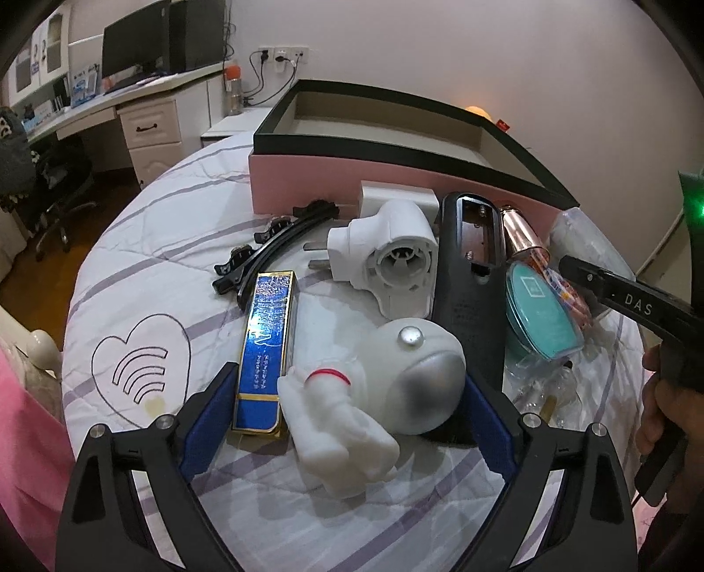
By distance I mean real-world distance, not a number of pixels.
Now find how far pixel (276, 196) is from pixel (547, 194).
~0.214m.
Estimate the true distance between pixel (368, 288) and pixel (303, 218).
~0.061m.
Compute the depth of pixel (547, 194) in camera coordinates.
~0.168m.
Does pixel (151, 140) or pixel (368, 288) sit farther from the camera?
Pixel (151, 140).
